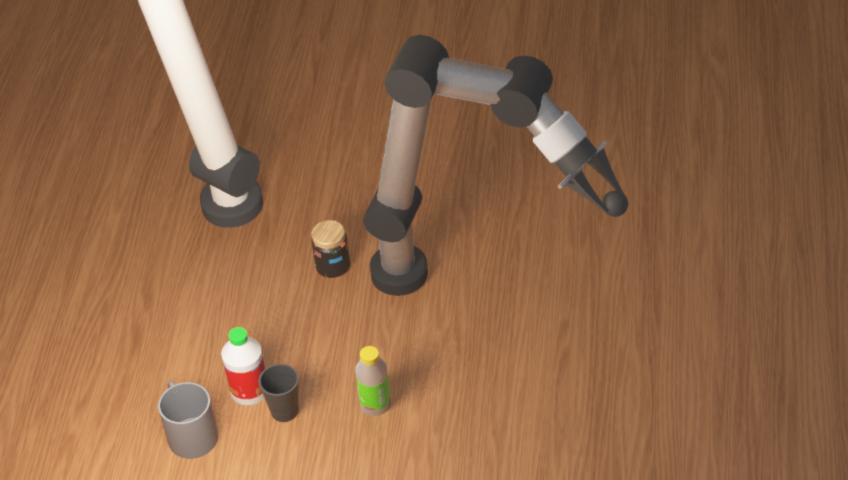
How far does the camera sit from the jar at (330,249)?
299 cm
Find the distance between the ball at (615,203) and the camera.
270 cm
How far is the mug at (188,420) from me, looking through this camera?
285 cm
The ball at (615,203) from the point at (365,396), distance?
52 cm
